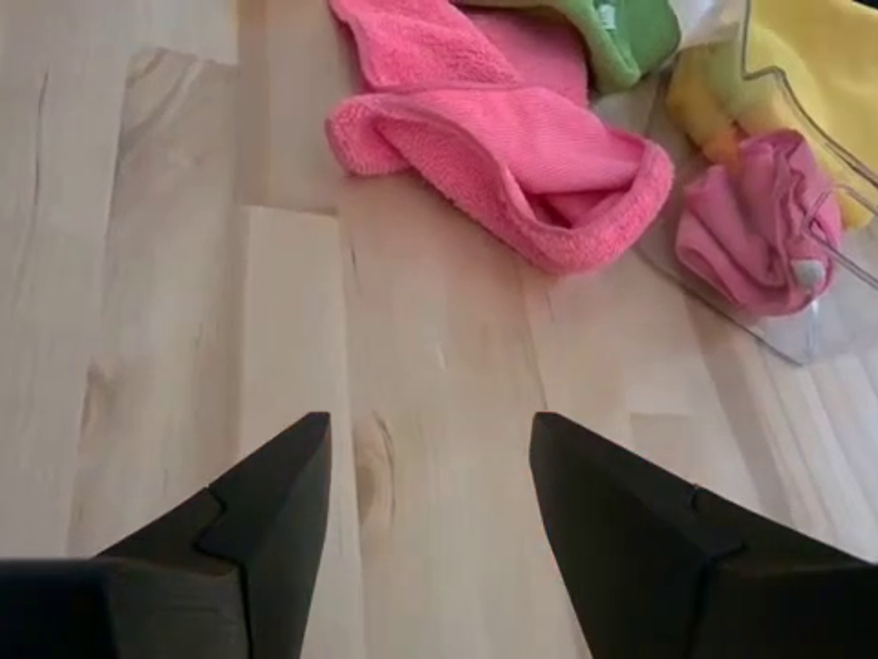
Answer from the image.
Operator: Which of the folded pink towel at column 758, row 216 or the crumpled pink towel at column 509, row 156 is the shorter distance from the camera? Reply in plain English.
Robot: Weighing the folded pink towel at column 758, row 216 against the crumpled pink towel at column 509, row 156 for camera distance, the nearer is the crumpled pink towel.
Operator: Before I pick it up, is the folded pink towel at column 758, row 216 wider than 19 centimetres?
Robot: No.
